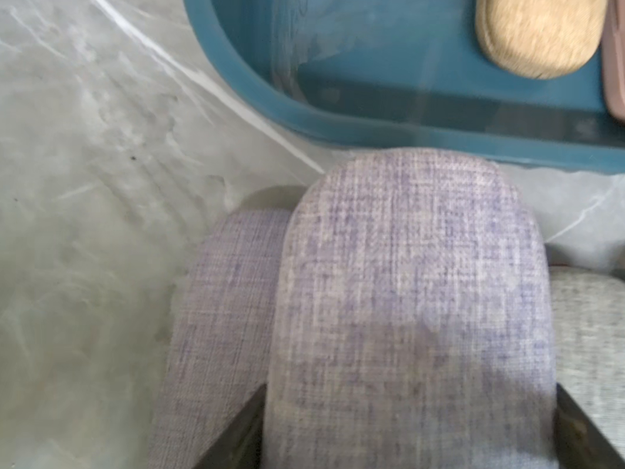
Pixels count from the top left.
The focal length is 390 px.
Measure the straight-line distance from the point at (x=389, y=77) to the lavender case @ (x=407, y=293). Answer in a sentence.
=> The distance from the point at (x=389, y=77) to the lavender case @ (x=407, y=293) is 5.6 inches.
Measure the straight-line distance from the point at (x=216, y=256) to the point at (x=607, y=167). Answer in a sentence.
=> The distance from the point at (x=216, y=256) to the point at (x=607, y=167) is 5.6 inches.
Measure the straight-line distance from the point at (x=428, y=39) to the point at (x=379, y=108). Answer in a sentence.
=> The distance from the point at (x=428, y=39) to the point at (x=379, y=108) is 1.8 inches.
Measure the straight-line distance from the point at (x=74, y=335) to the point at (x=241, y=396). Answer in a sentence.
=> The distance from the point at (x=74, y=335) to the point at (x=241, y=396) is 3.2 inches.
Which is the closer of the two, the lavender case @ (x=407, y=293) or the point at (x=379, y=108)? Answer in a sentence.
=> Of the lavender case @ (x=407, y=293) and the point at (x=379, y=108), the one in front from the camera's view is the lavender case @ (x=407, y=293).
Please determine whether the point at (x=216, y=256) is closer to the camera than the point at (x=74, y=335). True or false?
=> True.
